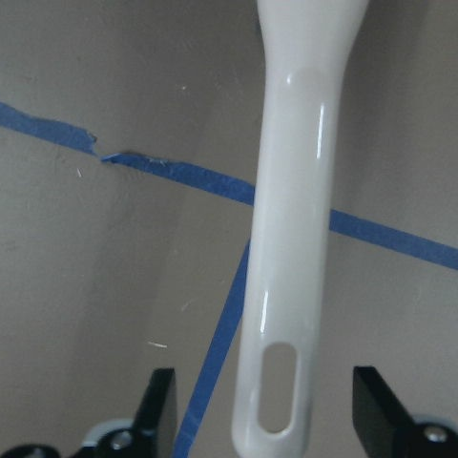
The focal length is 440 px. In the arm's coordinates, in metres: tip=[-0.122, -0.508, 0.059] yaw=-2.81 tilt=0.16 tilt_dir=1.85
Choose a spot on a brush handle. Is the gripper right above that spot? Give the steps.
Brush handle: pixel (308, 33)
Where the gripper would land: (264, 392)
Error right in the picture: about 0.013 m
Error up in the picture: about 0.120 m
Picture right, in the arm's axes = (cos(yaw), sin(yaw)) = (cos(-2.81), sin(-2.81)) = (-0.946, -0.326)
Picture up, in the arm's axes = (-sin(yaw), cos(yaw)) = (0.326, -0.946)
Move = error right * picture right + error up * picture up = 0.013 * (-0.946, -0.326) + 0.120 * (0.326, -0.946) = (0.027, -0.118) m
Target = tip + move = (-0.122, -0.508) + (0.027, -0.118) = (-0.095, -0.626) m
Length of the move = sqrt(0.027^2 + (-0.118)^2) = 0.121 m
Lined up (within 0.02 m)? 0.121 >= 0.02, so no
